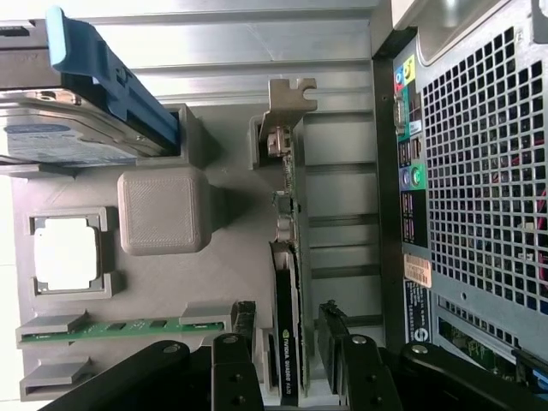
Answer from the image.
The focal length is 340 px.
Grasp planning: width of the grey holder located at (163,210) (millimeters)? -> 30 millimeters.
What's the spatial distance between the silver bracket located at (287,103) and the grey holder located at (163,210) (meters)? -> 0.062 meters.
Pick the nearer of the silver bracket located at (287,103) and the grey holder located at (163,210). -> The grey holder.
